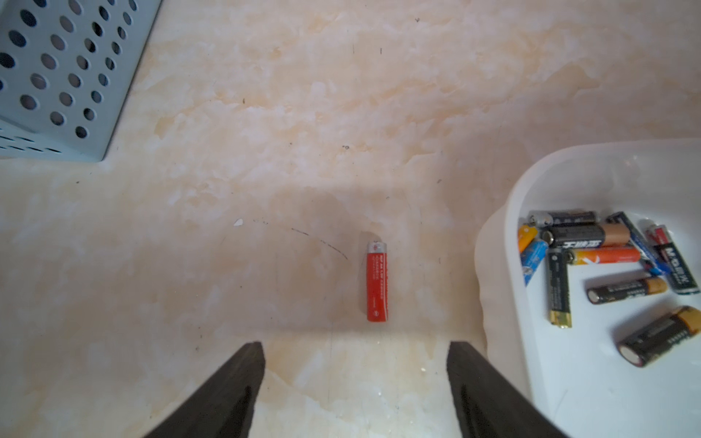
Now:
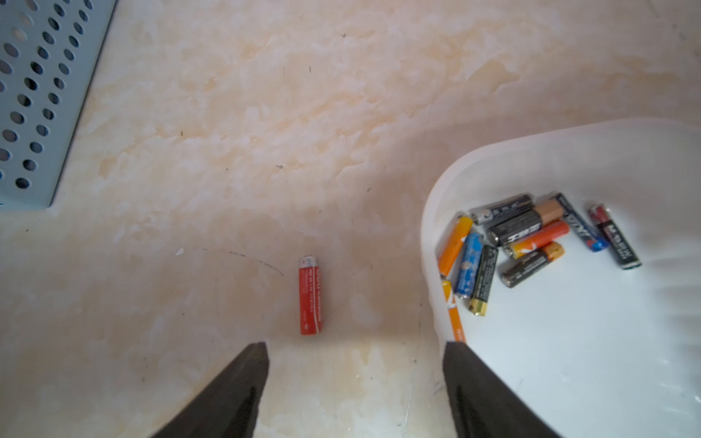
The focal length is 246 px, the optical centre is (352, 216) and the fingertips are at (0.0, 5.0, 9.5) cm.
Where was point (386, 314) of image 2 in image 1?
[453, 311]
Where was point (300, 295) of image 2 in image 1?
[368, 281]
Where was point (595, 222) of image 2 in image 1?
[652, 243]
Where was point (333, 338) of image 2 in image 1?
[397, 328]
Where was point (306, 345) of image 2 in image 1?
[369, 332]
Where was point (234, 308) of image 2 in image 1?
[294, 287]
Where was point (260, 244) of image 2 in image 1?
[324, 224]
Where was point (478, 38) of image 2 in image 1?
[558, 39]
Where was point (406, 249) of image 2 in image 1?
[476, 246]
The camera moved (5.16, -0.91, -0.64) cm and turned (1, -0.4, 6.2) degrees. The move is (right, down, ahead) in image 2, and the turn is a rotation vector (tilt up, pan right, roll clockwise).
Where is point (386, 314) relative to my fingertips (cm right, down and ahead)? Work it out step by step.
Same point in image 1: (453, 311)
Lens distortion: small
Without the rotation = (453, 311) rotated by (-1, 0.4, -6.2) degrees = (466, 305)
Parallax in x = 466 - 386 = 80 px
Pixels from centre = 466 - 352 = 114 px
Depth = (focal length * move right - pixels from centre * move ahead) / parallax = (246 * 5.16 - 114 * (-0.64)) / 80 = (1269.36 - (-72.96)) / 80 = 1342.32 / 80 = 16.8 cm
Right of the camera: about 2.3 cm
Down from the camera: about 6.3 cm
Offset = (right, down, depth) - fingertips = (2.3, 6.3, 16.8) - (0.0, 5.0, 9.5) = (2.3, 1.3, 7.3) cm
Between the fingers? no
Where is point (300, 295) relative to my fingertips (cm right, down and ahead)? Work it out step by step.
Same point in image 1: (368, 281)
Lens distortion: small
Without the rotation = (368, 281) rotated by (-1, 0.4, -6.2) degrees = (377, 283)
Parallax in x = 377 - 300 = 77 px
Pixels from centre = 377 - 352 = 25 px
Depth = (focal length * move right - pixels from centre * move ahead) / parallax = (246 * 5.16 - 25 * (-0.64)) / 77 = (1269.36 - (-16)) / 77 = 1285.36 / 77 = 16.7 cm
Right of the camera: about -3.5 cm
Down from the camera: about 5.1 cm
Offset = (right, down, depth) - fingertips = (-3.5, 5.1, 16.7) - (0.0, 5.0, 9.5) = (-3.5, 0.1, 7.2) cm
Between the fingers? no
